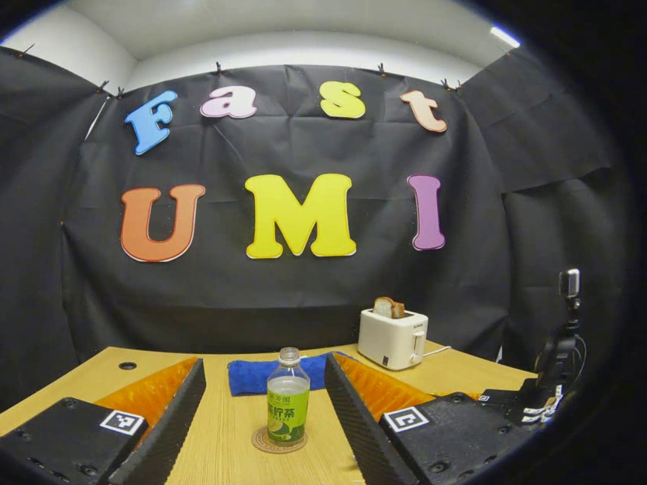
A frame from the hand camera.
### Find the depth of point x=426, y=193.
79.3 cm

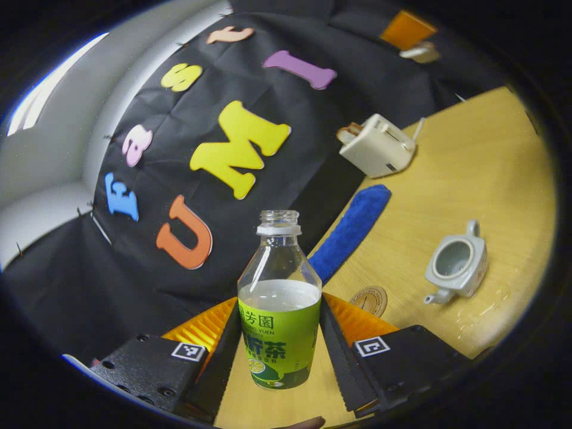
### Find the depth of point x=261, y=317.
9.0 cm

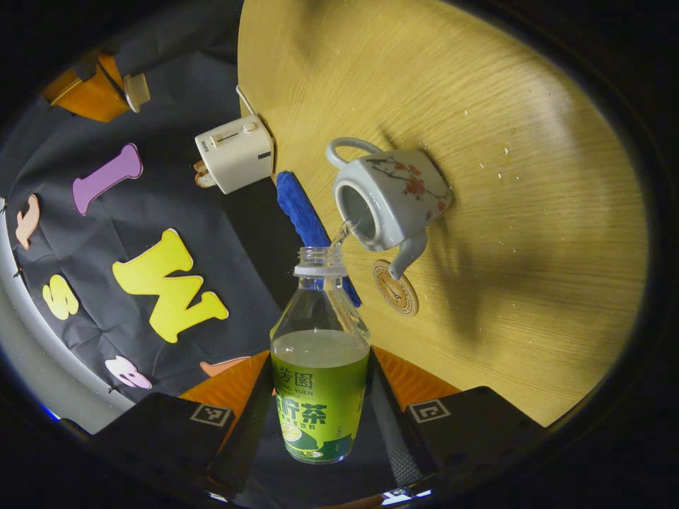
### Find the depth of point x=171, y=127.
42.1 cm

